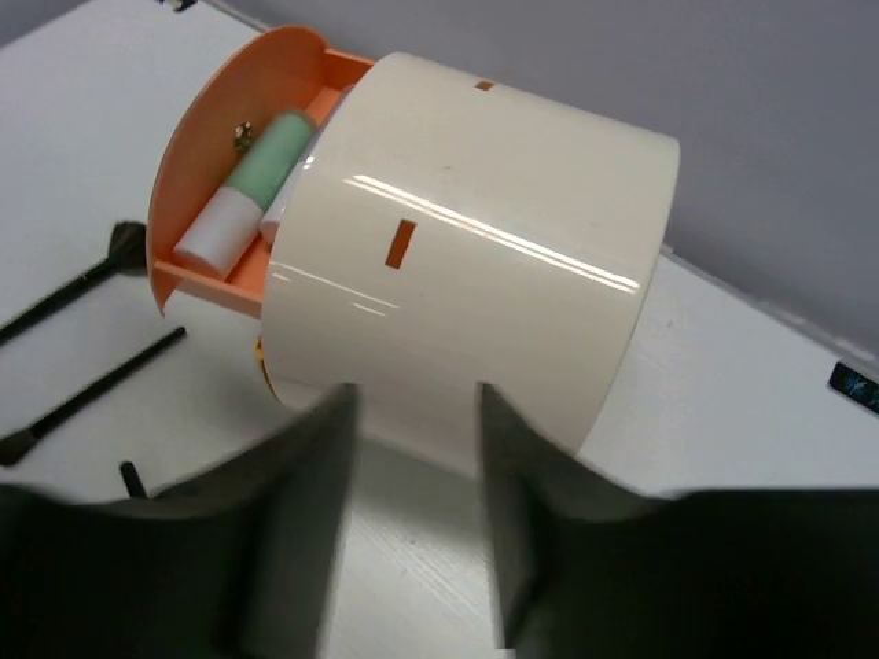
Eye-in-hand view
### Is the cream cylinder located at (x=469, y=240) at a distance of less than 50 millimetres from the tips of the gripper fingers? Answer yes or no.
No.

